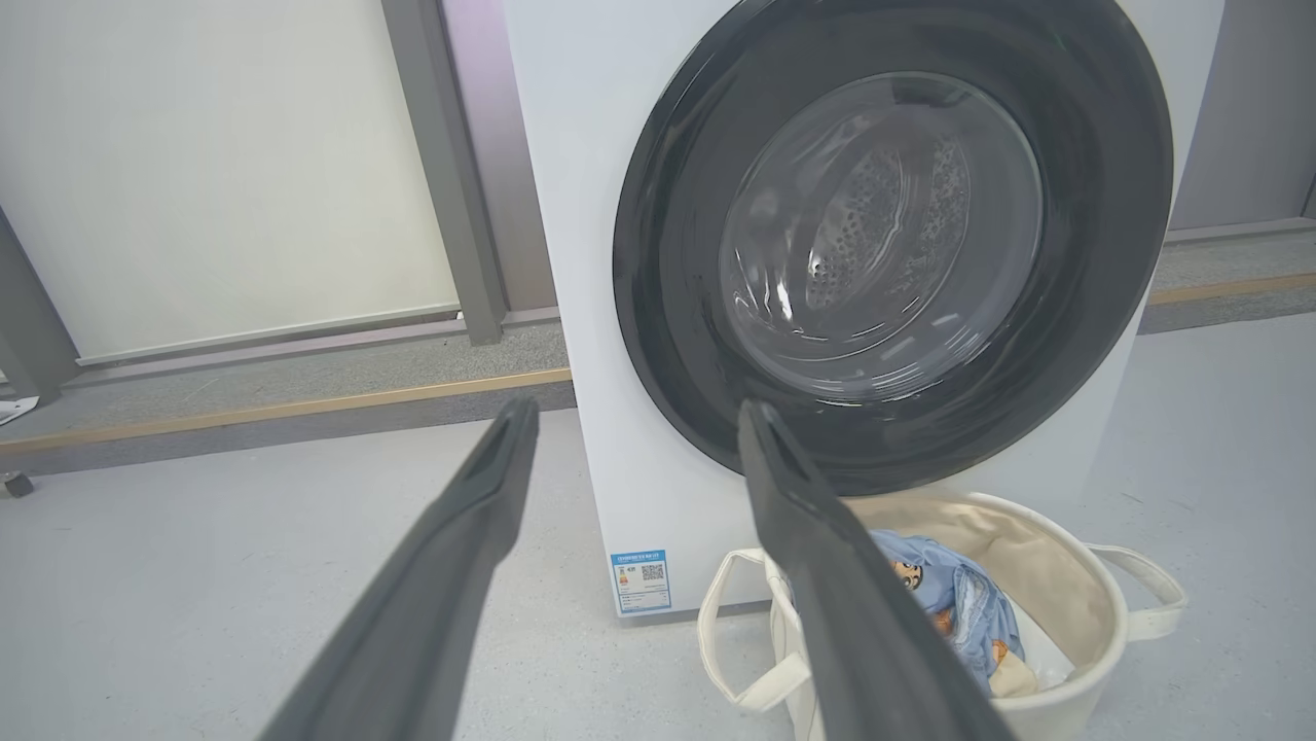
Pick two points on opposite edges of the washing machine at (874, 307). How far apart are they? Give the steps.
Physical span ≈ 53.9 cm
Opposite edges: (560, 307), (1142, 307)
Apparent span = 1142 − 560 = 582 px
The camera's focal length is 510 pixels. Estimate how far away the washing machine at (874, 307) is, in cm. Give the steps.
Distance from the camera = focal length × physical span ÷ apparent span = 510 × 53.9 ÷ 582 = 47.2 cm
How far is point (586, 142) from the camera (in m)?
0.408
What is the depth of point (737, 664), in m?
0.590
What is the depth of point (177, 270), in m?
1.195
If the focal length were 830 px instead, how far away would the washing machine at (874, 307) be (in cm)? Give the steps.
Distance from the camera = focal length × physical span ÷ apparent span = 830 × 53.9 ÷ 582 = 76.9 cm
